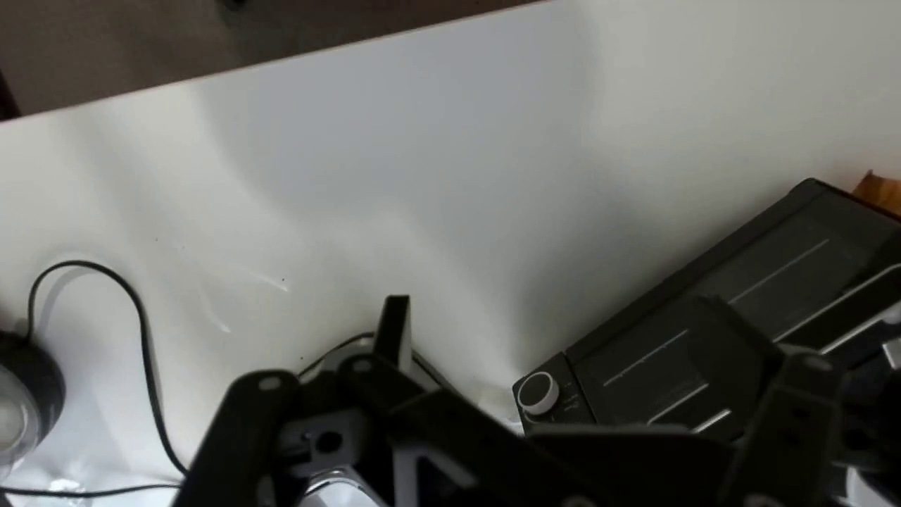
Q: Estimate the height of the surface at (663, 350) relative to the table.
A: approx. 0.083 meters
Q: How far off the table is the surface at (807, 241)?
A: approx. 0.075 meters
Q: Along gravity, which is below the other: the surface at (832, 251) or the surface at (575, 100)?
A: the surface at (575, 100)
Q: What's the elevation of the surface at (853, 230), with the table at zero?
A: approx. 0.094 meters
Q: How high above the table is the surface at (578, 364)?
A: approx. 0.046 meters
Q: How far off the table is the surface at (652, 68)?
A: approx. 0.000 meters
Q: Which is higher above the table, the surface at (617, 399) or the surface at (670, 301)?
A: the surface at (617, 399)
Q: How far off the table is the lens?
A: approx. 0.499 meters
